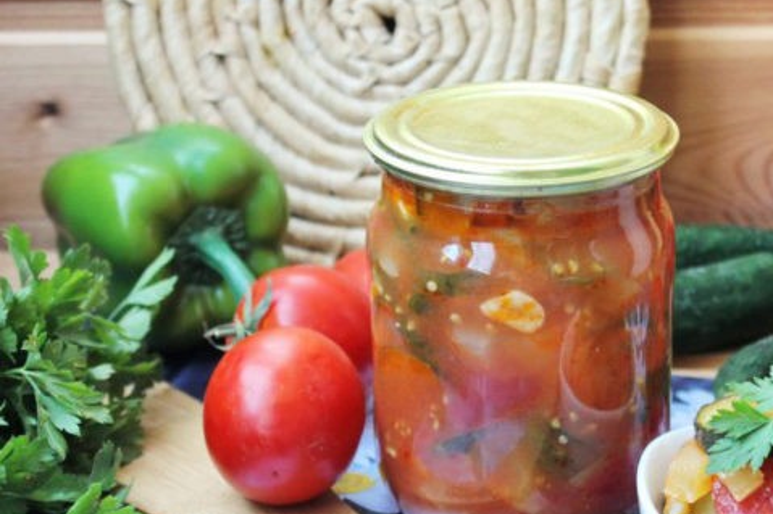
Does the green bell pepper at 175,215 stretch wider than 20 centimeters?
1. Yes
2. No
2. No
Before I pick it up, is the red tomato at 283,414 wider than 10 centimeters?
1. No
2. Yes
1. No
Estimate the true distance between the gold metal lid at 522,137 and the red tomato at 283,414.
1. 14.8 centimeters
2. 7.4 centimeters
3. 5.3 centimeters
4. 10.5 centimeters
4. 10.5 centimeters
